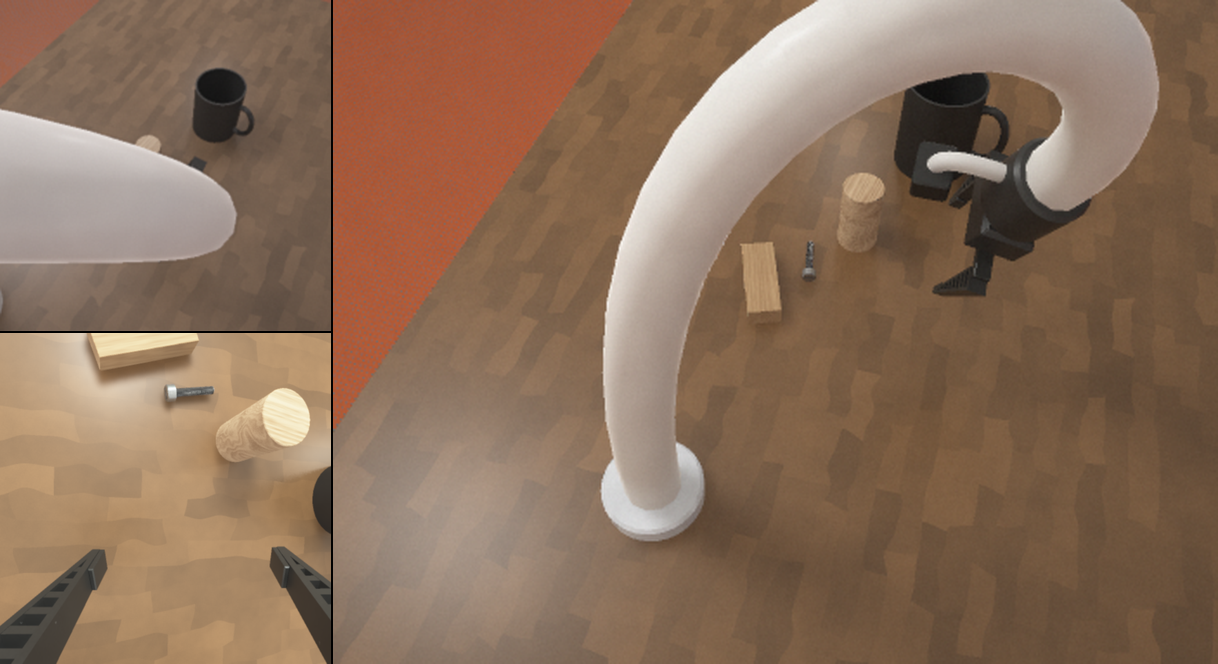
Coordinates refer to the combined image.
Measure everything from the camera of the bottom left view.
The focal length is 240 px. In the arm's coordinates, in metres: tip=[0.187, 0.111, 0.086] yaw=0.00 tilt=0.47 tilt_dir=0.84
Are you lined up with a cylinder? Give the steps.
Cylinder: at (265, 427)
Going straight down, the gripper lands at: (149, 530)
Gap right in the picture ≈ 0.073 m
Gap up in the picture ≈ 0.081 m
Picture right, in the arm's axes = (cos(yaw), sin(yaw)) = (cos(0.00), sin(0.00)) = (1.000, 0.000)
Picture up, in the arm's axes = (-sin(yaw), cos(yaw)) = (0.000, 1.000)
Move = gap right × picture right + gap up × picture up = 0.073 × (1.000, 0.000) + 0.081 × (0.000, 1.000) = (0.073, 0.081) m
New position = tip + move = (0.187, 0.111) + (0.073, 0.081) = (0.260, 0.192) m
Distance to move = √(0.073² + 0.081²) = 0.109 m
Lined up (within 0.02 m)? 0.109 ≥ 0.02, so no
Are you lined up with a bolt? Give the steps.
Bolt: at (174, 392)
Going straight down, the gripper lands at: (149, 530)
Gap right in the picture ≈ 0.023 m
Gap up in the picture ≈ 0.128 m
Picture right, in the arm's axes = (cos(yaw), sin(yaw)) = (cos(0.00), sin(0.00)) = (1.000, 0.000)
Picture up, in the arm's axes = (-sin(yaw), cos(yaw)) = (0.000, 1.000)
Move = gap right × picture right + gap up × picture up = 0.023 × (1.000, 0.000) + 0.128 × (0.000, 1.000) = (0.023, 0.128) m
New position = tip + move = (0.187, 0.111) + (0.023, 0.128) = (0.210, 0.239) m
Distance to move = √(0.023² + 0.128²) = 0.130 m
Lined up (within 0.02 m)? 0.130 ≥ 0.02, so no
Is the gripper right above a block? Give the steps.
Block: at (138, 347)
Going straight down, the gripper lands at: (149, 530)
Gap right in the picture ≈ -0.010 m
Gap up in the picture ≈ 0.159 m
Picture right, in the arm's axes = (cos(yaw), sin(yaw)) = (cos(0.00), sin(0.00)) = (1.000, 0.000)
Picture up, in the arm's axes = (-sin(yaw), cos(yaw)) = (0.000, 1.000)
Move = gap right × picture right + gap up × picture up = -0.010 × (1.000, 0.000) + 0.159 × (0.000, 1.000) = (-0.010, 0.159) m
New position = tip + move = (0.187, 0.111) + (-0.010, 0.159) = (0.177, 0.270) m
Distance to move = √((-0.010)² + 0.159²) = 0.159 m
Lined up (within 0.02 m)? 0.159 ≥ 0.02, so no
